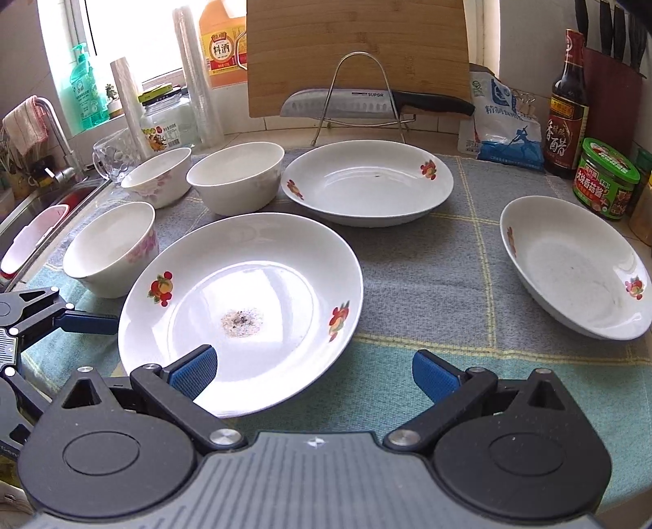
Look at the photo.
the cutting board near 358,30 to the bag near 501,118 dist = 10 inches.
pixel 266,315 to pixel 216,208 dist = 6 inches.
pixel 122,142 to pixel 129,258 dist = 14 inches.
pixel 344,364 to pixel 432,172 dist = 9 inches.
viewer distance to pixel 216,208 = 12 inches.
the bag near 501,118 distance from lens = 13 inches.
the cutting board near 358,30 distance from viewpoint = 14 inches.
